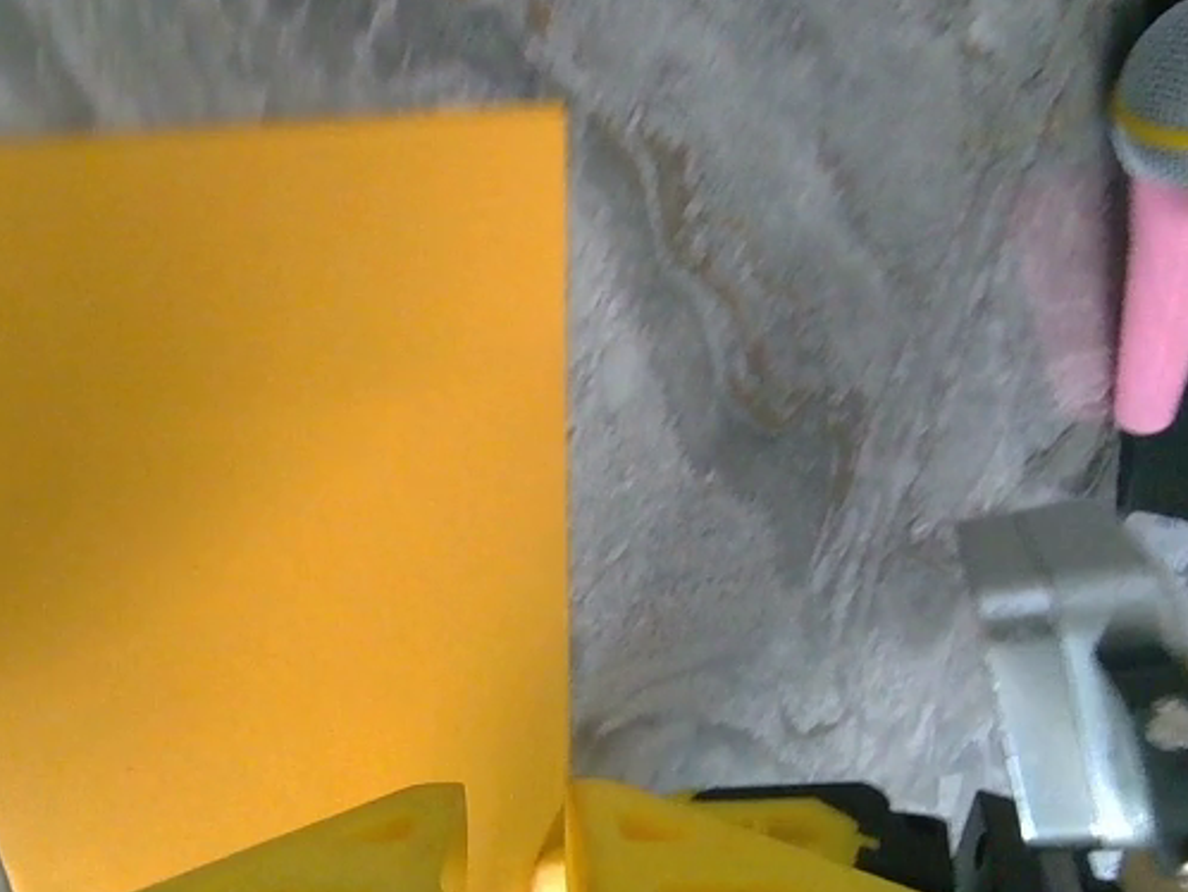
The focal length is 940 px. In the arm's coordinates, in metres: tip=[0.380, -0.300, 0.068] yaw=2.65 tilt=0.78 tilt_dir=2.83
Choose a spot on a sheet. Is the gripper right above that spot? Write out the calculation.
Sheet: pixel (201, 504)
Spot straight below the gripper: (254, 654)
Error right in the picture ~ -0.006 m
Error up in the picture ~ 0.023 m
Picture right, in the arm's axes = (cos(yaw), sin(yaw)) = (cos(2.65), sin(2.65)) = (-0.882, 0.472)
Picture up, in the arm's axes = (-sin(yaw), cos(yaw)) = (-0.472, -0.882)
Move = error right * picture right + error up * picture up = -0.006 * (-0.882, 0.472) + 0.023 * (-0.472, -0.882) = (-0.006, -0.023) m
New position = tip + move = (0.380, -0.300) + (-0.006, -0.023) = (0.374, -0.323) m
Length of the move = sqrt((-0.006)**2 + (-0.023)**2) = 0.024 m
Lined up (within 0.02 m)? 0.024 >= 0.02, so no
